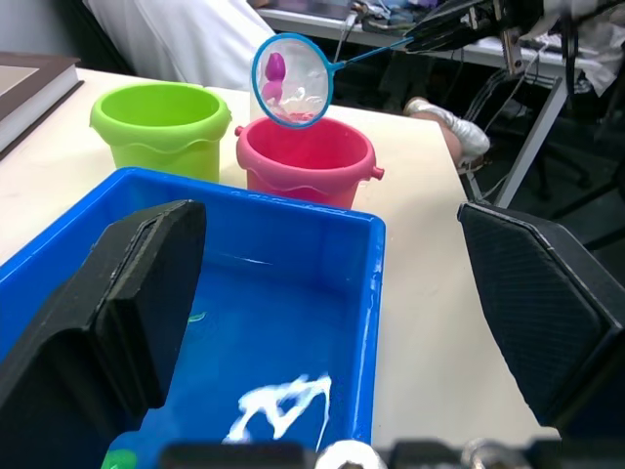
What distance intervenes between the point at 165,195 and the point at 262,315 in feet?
0.36

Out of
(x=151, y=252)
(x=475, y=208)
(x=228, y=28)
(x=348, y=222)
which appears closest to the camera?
(x=151, y=252)

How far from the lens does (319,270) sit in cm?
27.8

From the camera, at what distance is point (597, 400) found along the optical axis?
5.9cm

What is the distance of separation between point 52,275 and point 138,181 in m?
0.08

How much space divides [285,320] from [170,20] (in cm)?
70.1

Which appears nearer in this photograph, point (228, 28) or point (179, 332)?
point (179, 332)

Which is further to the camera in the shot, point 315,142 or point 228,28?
point 228,28

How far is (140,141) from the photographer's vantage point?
302 millimetres

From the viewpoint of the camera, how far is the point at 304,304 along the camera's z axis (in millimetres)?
278

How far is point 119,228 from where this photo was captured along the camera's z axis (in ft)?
0.23

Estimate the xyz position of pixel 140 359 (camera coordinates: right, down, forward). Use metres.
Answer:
(-0.028, 0.021, 0.063)

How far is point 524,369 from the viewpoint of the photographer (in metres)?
0.07

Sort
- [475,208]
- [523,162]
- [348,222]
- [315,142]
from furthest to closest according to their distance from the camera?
[523,162] > [315,142] > [348,222] > [475,208]

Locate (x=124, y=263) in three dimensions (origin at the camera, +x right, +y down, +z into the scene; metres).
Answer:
(-0.030, 0.005, 0.062)

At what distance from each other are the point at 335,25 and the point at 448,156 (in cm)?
66.7

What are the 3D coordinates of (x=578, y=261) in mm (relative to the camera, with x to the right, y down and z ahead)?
(46, 5, 64)

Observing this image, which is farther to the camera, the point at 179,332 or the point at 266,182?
the point at 266,182

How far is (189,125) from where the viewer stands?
30.7 cm

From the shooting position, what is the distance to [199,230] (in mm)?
93

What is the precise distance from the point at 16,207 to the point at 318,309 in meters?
0.30

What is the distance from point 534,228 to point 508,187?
145.4 cm

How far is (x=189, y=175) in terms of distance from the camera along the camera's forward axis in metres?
0.33
